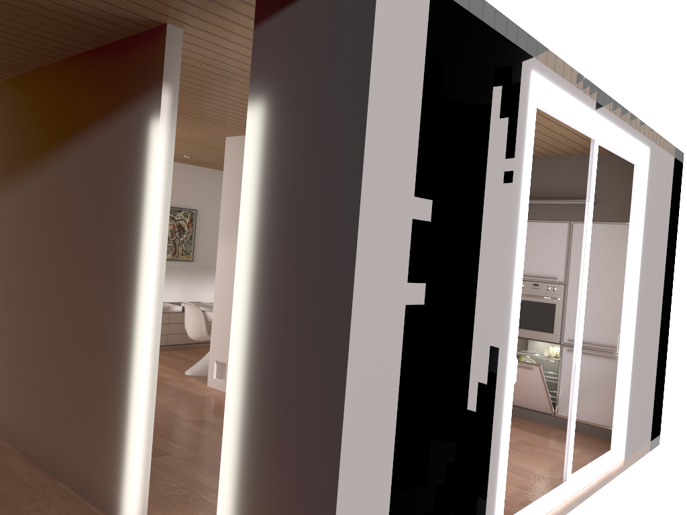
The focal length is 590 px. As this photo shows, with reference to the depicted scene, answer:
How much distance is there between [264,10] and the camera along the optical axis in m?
2.61

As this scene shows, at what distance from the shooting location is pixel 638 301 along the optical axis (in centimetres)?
502

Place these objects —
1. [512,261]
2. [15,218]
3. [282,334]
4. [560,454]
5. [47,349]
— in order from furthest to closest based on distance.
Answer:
1. [560,454]
2. [15,218]
3. [47,349]
4. [512,261]
5. [282,334]

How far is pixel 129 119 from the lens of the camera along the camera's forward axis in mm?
3347

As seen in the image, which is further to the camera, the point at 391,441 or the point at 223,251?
the point at 223,251

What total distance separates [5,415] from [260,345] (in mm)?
2878

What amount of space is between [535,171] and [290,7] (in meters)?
4.26

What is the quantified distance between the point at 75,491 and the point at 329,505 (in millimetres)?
2105

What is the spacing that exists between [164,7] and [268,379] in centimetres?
188

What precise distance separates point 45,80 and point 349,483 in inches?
138

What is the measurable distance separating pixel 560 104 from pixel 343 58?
184cm

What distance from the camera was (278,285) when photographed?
2480 millimetres

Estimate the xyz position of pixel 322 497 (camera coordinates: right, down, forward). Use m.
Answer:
(-0.08, 0.91, 2.27)

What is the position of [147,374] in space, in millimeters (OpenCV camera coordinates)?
(-1049, 626, 3180)

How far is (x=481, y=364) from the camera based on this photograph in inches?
118

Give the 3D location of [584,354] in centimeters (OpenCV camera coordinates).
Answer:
(232, 93, 572)

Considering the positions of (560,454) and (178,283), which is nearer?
(560,454)

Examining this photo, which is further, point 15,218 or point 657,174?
point 657,174

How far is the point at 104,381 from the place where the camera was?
3405 mm

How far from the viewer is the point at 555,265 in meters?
5.97

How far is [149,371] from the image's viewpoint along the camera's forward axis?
319cm

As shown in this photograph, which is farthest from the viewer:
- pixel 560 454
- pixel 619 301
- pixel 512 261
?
pixel 619 301

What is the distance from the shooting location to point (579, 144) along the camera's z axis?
537 centimetres
